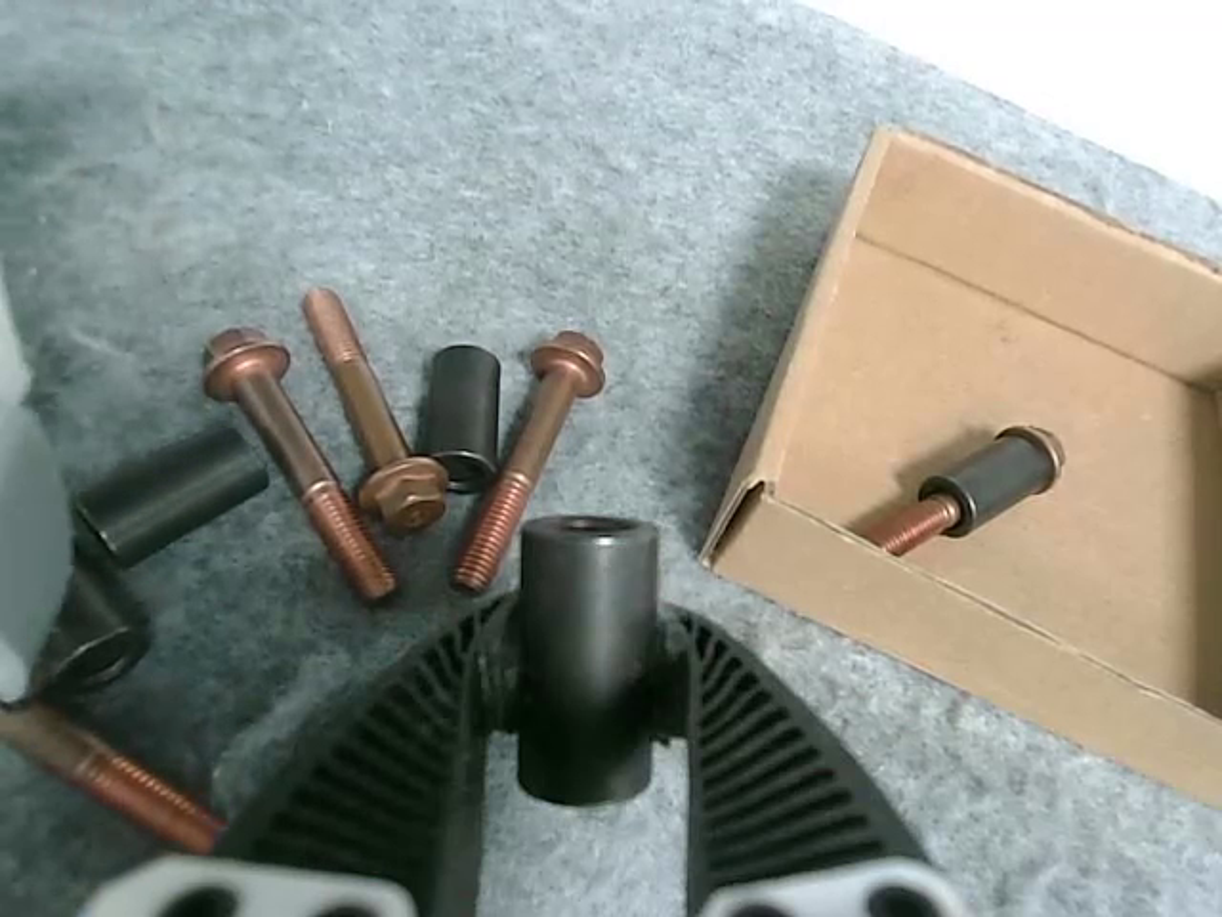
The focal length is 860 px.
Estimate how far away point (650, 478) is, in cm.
21.9
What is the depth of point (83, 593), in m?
0.16
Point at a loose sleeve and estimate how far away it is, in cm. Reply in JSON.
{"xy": [461, 409], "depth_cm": 20.2}
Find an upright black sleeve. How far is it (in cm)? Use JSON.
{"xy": [589, 652], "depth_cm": 11.4}
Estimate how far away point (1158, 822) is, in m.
0.20
